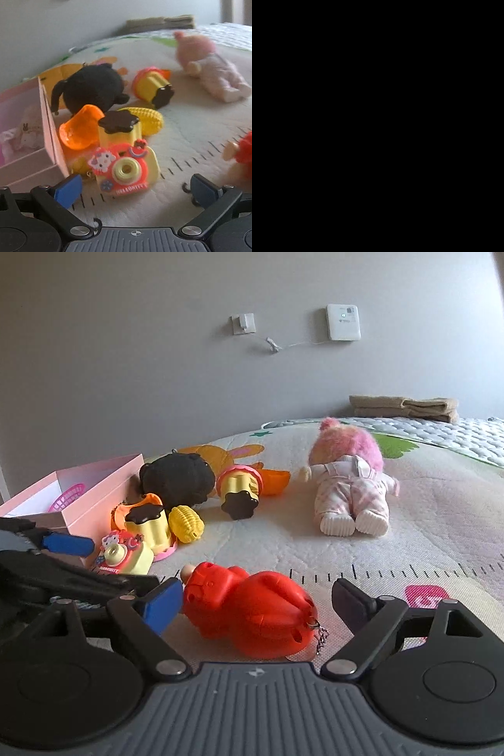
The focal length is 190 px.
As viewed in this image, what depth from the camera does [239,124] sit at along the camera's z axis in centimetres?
21.2

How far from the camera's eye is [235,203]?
0.241ft

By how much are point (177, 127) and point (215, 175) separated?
8.1 cm

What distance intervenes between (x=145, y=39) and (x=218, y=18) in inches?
53.81

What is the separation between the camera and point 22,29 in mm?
795

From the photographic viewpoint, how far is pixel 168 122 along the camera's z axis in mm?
236

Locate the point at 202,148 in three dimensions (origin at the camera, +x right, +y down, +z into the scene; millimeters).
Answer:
(82, 24, 192)

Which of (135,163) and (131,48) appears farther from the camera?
(131,48)

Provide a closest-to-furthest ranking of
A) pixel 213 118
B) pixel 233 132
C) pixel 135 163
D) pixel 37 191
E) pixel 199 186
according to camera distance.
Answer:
pixel 37 191 < pixel 199 186 < pixel 135 163 < pixel 233 132 < pixel 213 118

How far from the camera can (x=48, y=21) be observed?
2.760 ft

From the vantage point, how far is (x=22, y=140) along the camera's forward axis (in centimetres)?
19.5

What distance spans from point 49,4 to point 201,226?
1.096 metres

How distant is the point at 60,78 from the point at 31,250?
0.385m

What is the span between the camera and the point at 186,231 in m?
0.059

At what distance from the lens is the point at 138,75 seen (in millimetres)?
270

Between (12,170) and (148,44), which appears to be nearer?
(12,170)

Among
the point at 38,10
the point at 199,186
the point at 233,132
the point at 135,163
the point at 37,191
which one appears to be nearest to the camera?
the point at 37,191

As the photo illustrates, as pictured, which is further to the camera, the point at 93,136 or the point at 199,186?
the point at 93,136

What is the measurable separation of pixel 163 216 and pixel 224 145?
0.348 feet

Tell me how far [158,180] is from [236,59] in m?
0.400

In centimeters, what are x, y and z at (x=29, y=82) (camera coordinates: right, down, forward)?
(-14.9, -6.7, 26.2)

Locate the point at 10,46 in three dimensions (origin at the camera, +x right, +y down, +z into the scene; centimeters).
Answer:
(-61.3, -42.0, 80.0)

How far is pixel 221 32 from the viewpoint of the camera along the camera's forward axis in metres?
0.852
